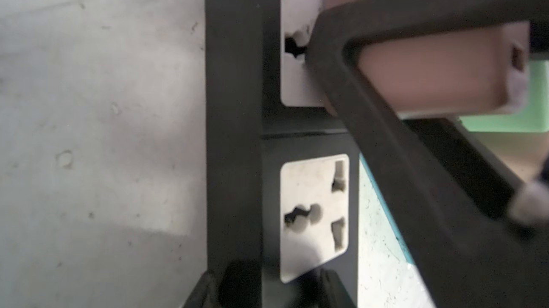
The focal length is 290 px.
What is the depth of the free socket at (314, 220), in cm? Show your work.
Real span ~ 3.4 cm
Edges: (314, 158), (314, 267)
Apparent span = 267 - 158 = 109 px
Distance = focal length * real span / apparent span = 290 * 3.4 / 109 = 9.0 cm
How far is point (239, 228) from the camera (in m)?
0.089
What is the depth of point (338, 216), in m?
0.102
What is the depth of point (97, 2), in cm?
8.0
